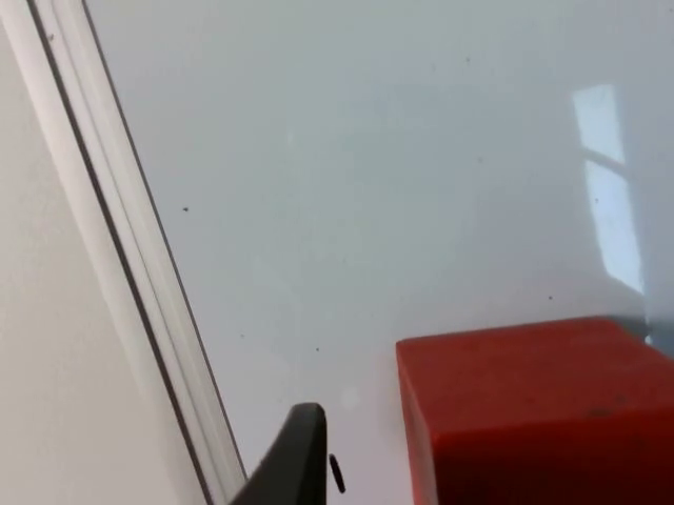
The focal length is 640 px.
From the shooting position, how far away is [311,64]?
0.15 metres

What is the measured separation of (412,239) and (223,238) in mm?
46

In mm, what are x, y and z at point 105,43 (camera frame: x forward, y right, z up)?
(148, -53, 50)

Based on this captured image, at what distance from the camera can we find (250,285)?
0.16 m

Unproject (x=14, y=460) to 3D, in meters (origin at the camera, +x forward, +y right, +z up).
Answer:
(0.162, -0.081, -0.049)

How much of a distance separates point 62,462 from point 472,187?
0.12 m

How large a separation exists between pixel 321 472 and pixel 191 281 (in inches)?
3.14

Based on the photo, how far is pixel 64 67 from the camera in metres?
0.15

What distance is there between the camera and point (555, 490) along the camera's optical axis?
0.370ft

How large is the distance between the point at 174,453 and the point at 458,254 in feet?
0.29

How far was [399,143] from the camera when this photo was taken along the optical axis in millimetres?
156

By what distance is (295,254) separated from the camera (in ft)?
0.52

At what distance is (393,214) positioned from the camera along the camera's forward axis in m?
0.16

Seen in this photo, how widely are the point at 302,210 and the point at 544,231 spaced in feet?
0.20

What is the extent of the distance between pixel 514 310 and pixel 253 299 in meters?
0.07

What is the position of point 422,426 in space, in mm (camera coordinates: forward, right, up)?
(120, 15, -30)

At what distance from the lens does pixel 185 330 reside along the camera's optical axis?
0.16 metres

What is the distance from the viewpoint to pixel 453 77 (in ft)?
0.51
